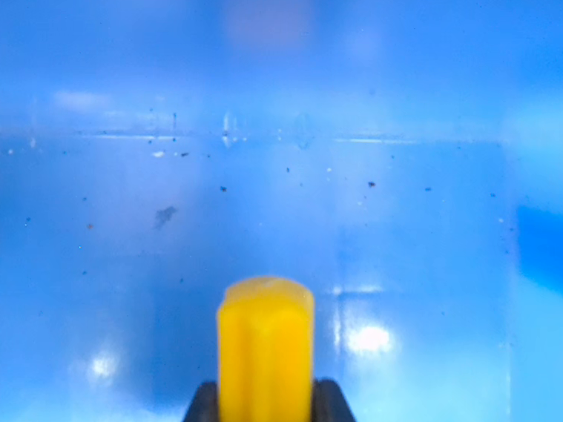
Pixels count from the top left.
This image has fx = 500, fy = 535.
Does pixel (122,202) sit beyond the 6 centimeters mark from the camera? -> yes
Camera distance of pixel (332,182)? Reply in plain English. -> Measured from the camera, pixel (332,182) is 12.2 centimeters away.
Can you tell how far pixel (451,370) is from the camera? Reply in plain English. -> Seen from the camera, pixel (451,370) lies at a depth of 13.0 centimeters.
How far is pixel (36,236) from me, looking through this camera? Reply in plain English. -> In this image, the depth of pixel (36,236) is roughly 11.8 centimeters.
